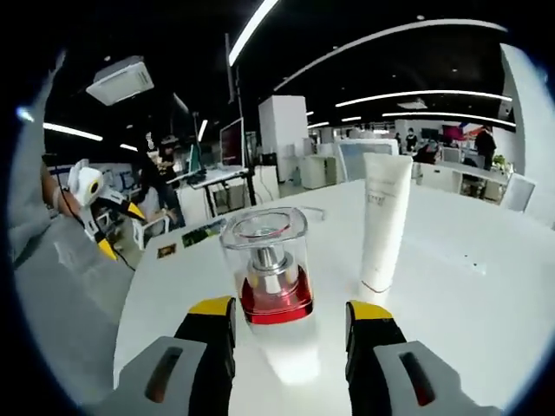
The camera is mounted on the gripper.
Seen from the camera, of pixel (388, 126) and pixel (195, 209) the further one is pixel (388, 126).
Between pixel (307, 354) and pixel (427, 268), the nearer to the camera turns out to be pixel (307, 354).
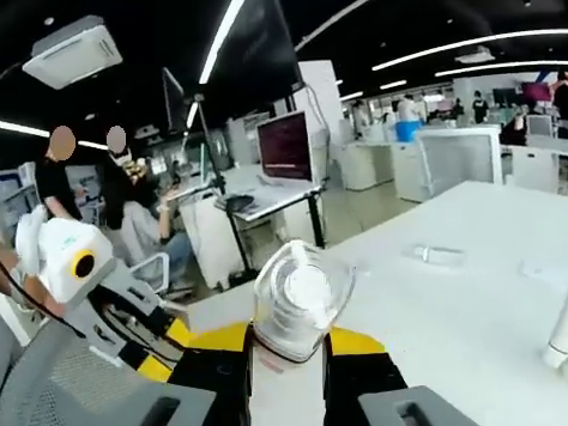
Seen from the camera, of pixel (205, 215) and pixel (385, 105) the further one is pixel (385, 105).
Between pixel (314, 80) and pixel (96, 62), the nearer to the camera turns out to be pixel (96, 62).
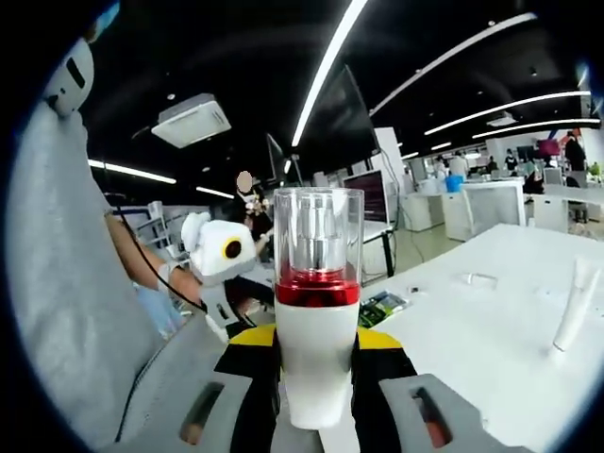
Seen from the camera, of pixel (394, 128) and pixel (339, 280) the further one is pixel (394, 128).
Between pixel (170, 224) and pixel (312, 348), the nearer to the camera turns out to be pixel (312, 348).
